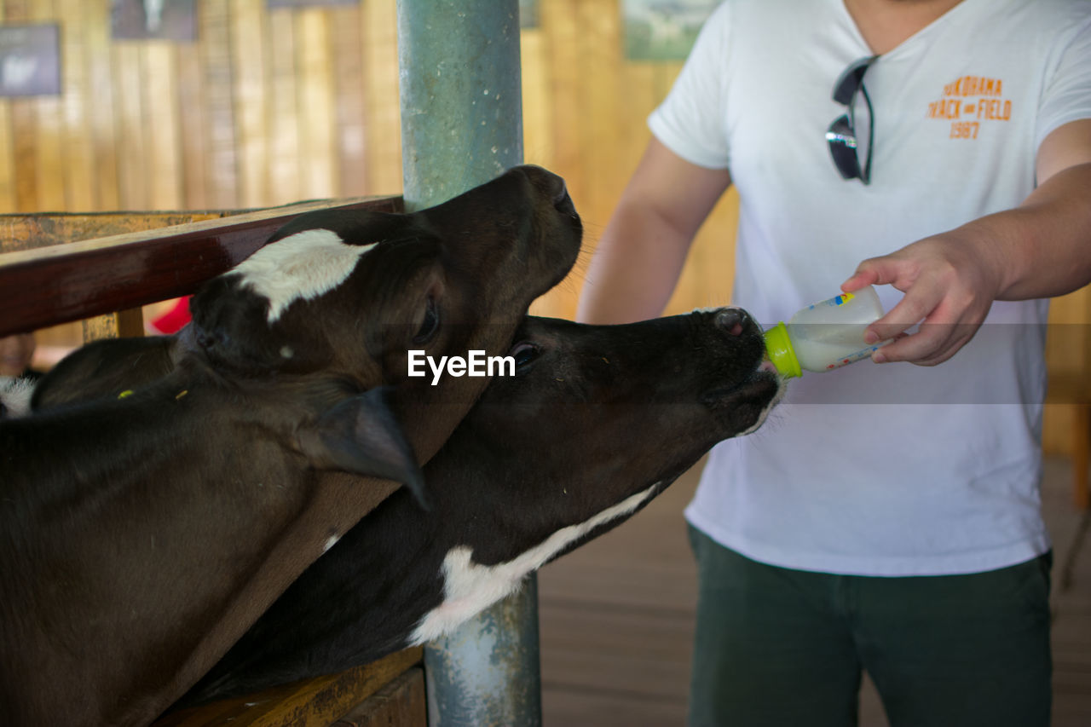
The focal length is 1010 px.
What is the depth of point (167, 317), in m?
1.489
